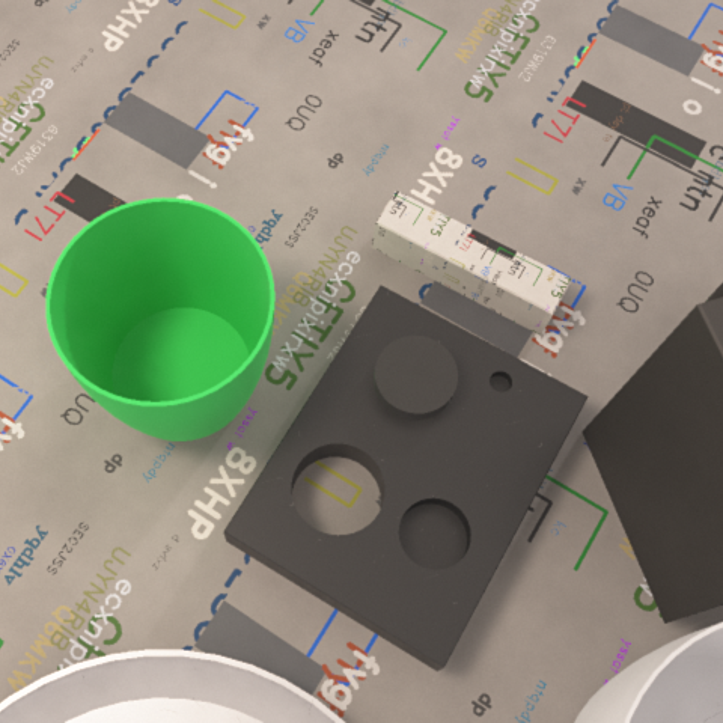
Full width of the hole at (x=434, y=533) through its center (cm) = 3
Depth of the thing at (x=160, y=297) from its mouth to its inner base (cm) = 8
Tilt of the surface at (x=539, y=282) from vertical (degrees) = 90
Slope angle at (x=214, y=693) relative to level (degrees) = 26
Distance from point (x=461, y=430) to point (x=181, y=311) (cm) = 15
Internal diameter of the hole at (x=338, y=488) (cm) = 4
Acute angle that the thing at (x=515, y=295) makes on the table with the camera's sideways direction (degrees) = 29
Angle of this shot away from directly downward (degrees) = 22
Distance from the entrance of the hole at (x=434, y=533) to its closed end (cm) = 1
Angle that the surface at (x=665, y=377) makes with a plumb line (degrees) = 0
